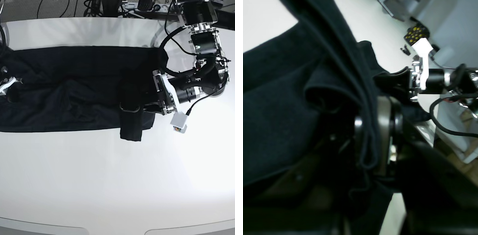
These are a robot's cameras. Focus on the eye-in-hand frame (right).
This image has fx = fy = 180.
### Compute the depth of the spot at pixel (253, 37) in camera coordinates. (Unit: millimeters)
265 millimeters

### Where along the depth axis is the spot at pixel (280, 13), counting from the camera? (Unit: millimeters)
329 millimeters

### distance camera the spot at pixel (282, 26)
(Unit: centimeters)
31.3 centimeters

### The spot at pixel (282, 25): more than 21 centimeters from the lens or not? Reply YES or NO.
YES

